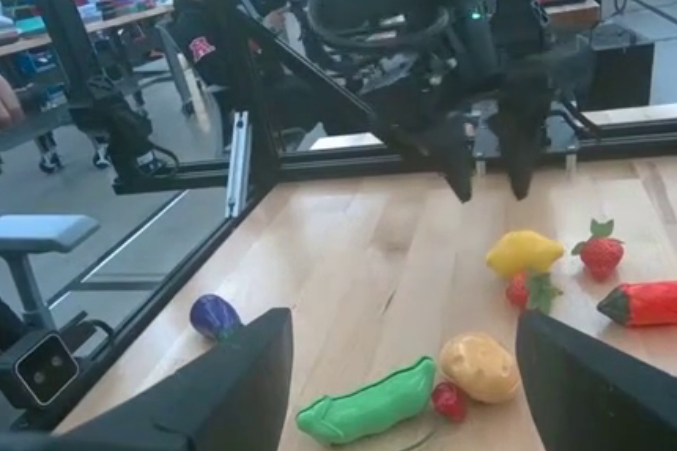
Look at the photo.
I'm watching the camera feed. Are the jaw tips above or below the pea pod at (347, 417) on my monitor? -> above
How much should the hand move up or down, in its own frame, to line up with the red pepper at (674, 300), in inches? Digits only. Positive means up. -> -3.8
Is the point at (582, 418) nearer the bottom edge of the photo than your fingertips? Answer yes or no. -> yes
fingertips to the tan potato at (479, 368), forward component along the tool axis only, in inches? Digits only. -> 7.0
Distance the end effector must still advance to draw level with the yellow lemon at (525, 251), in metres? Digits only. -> 0.298
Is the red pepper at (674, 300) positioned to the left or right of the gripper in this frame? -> right
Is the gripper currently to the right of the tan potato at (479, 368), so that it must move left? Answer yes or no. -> no
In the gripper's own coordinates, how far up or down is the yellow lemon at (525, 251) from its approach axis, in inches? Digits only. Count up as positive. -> -3.5
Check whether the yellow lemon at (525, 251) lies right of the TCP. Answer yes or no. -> yes
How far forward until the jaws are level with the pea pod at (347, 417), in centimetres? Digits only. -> 16.2
